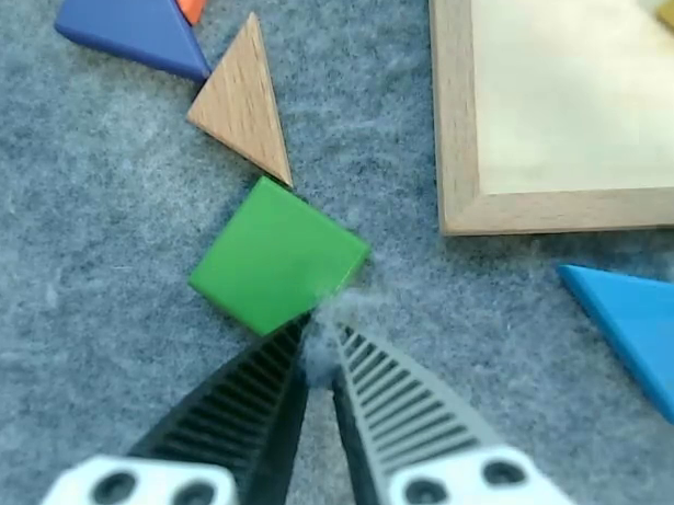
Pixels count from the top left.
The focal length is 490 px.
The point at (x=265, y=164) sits 0.134m from the camera.
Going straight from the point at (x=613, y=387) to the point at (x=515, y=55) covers 0.093m.
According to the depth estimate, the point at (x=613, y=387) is 0.130m from the camera.
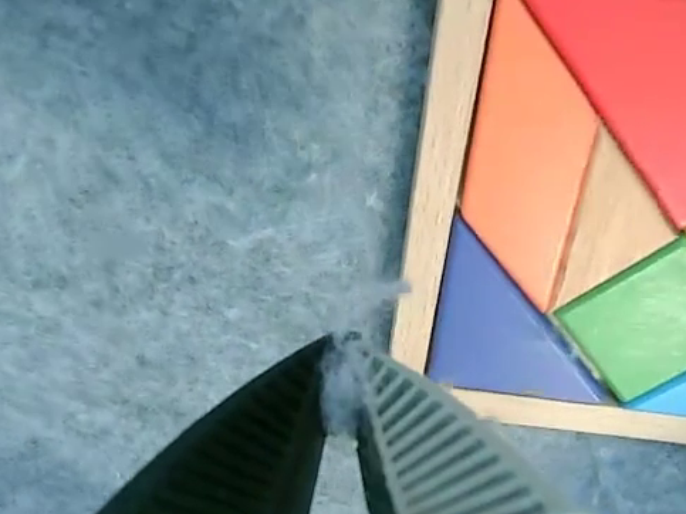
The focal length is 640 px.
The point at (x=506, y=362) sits 0.166m from the camera.
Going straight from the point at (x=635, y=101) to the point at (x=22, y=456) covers 0.204m.
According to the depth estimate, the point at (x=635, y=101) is 0.132m from the camera.
